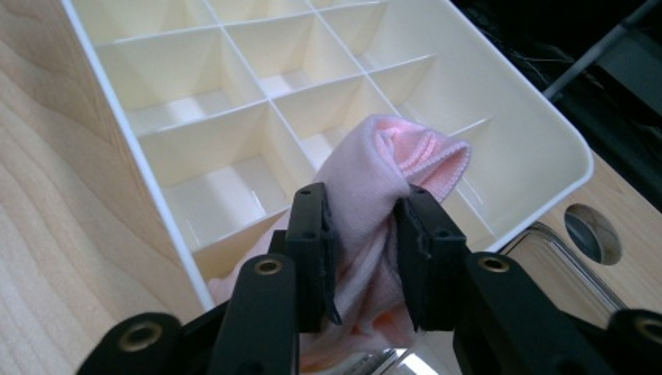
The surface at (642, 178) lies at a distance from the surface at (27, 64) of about 75.4 inches.
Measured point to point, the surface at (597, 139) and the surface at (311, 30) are 67.3 inches apart.
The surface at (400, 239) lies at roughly 3.5 inches from the camera.
